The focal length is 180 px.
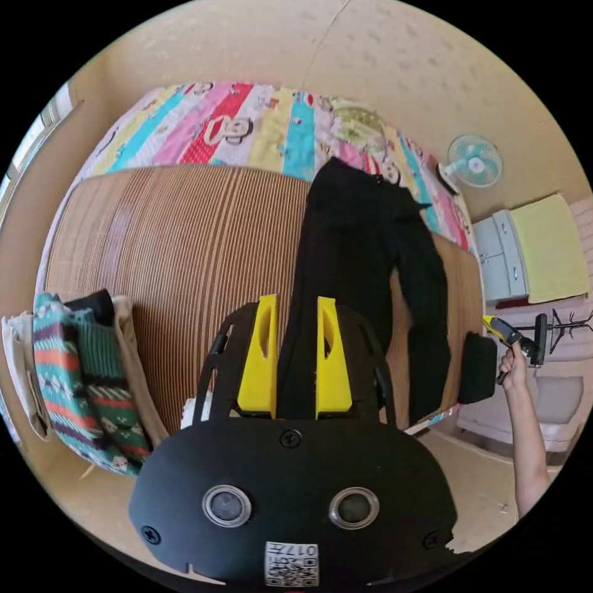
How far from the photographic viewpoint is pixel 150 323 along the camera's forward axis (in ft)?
0.893

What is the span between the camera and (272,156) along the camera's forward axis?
15.90 inches

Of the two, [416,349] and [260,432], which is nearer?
[260,432]

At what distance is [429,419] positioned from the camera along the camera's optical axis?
38.5 cm

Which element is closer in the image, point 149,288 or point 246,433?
point 246,433

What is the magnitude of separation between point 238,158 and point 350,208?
322mm

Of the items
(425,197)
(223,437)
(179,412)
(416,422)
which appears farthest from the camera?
(425,197)

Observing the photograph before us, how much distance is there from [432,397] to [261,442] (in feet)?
1.987

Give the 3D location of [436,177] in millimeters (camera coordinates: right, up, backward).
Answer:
(732, 637, -626)

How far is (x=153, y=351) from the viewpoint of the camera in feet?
0.875

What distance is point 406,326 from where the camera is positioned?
413 mm

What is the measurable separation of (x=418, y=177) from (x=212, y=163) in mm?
815

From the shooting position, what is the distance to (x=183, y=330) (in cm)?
28.9

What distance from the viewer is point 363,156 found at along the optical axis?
50.1 centimetres

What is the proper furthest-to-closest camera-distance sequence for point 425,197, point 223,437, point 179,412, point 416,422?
point 425,197 → point 416,422 → point 179,412 → point 223,437

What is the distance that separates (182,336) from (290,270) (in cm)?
24.8

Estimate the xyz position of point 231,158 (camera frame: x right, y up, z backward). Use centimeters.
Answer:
(-17.1, 36.4, -36.6)

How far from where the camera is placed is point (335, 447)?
0.139ft

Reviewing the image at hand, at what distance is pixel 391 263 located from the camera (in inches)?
16.11

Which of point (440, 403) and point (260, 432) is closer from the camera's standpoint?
point (260, 432)

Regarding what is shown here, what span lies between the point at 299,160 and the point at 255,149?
13.0 cm

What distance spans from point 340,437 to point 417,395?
52.7cm

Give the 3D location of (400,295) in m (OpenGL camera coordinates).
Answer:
(0.274, 0.003, -0.418)
